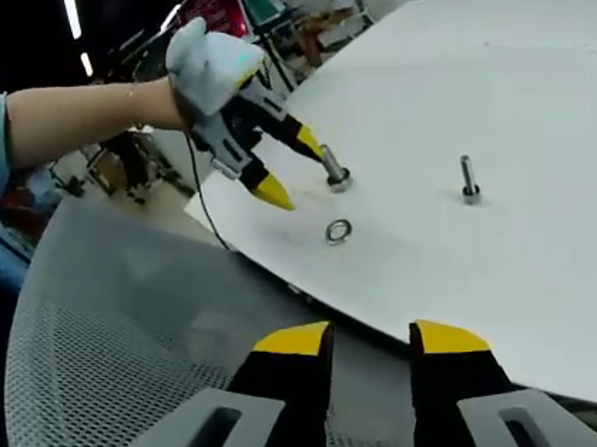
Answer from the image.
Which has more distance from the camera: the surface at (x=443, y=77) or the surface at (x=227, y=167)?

surface at (x=443, y=77)

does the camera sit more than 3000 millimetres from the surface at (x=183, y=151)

No

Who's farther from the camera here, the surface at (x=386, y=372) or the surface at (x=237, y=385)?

surface at (x=386, y=372)

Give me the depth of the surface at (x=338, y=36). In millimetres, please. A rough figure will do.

2351

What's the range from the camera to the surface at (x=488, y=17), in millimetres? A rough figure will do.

537

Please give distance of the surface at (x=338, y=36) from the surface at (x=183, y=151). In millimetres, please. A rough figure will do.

1703

